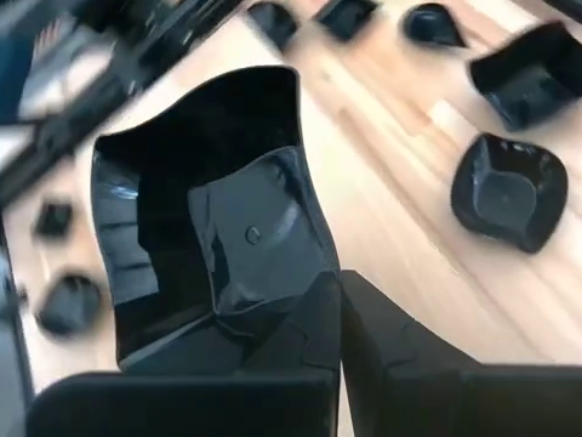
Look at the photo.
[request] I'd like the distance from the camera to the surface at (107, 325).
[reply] ~470 mm.
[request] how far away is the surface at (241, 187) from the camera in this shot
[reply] ~140 mm.
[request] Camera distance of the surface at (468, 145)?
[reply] ~363 mm.
